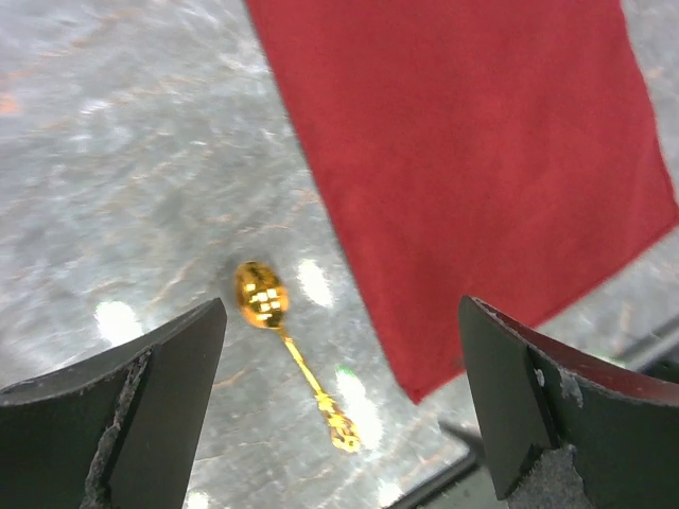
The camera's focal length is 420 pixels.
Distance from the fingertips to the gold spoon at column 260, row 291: 19.2 cm.
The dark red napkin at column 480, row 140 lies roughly 36.6 cm from the fingertips.
